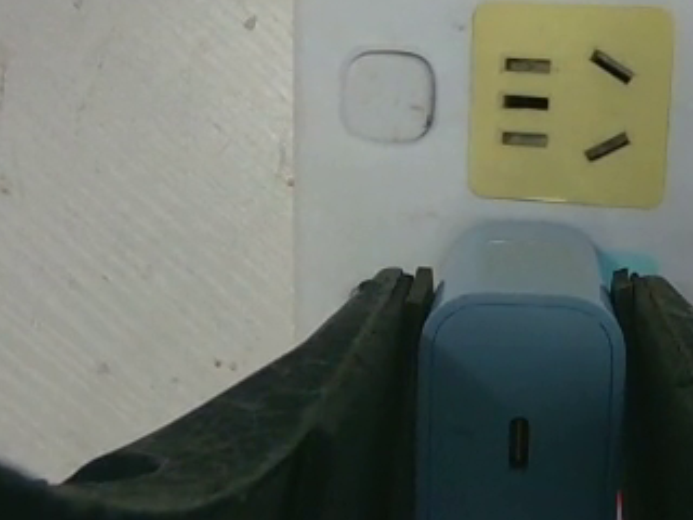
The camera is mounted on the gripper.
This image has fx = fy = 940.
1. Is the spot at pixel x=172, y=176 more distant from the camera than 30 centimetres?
No.
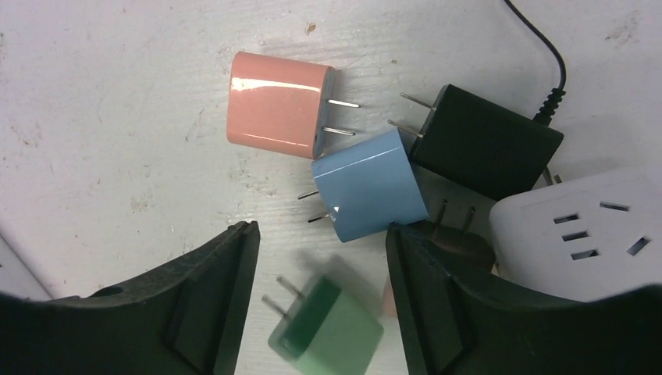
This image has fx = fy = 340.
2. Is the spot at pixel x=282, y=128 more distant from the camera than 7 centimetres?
Yes.
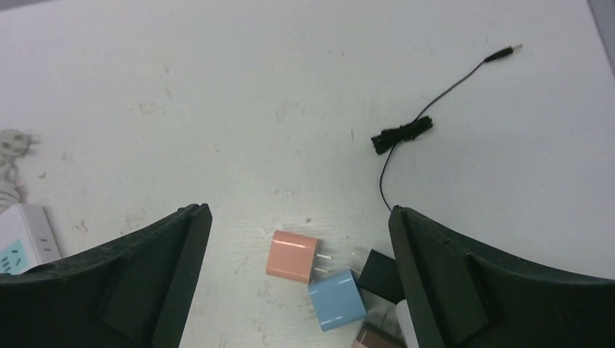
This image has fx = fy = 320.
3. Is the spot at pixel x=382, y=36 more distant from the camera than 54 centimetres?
No.
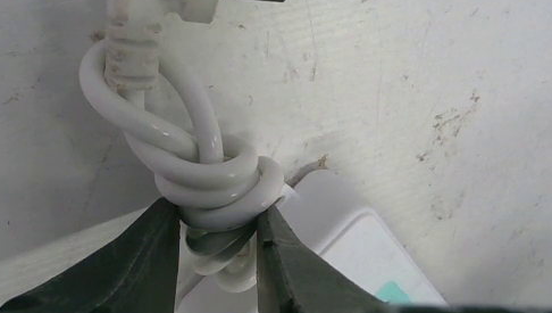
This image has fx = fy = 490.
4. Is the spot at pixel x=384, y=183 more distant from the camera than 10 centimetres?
Yes.
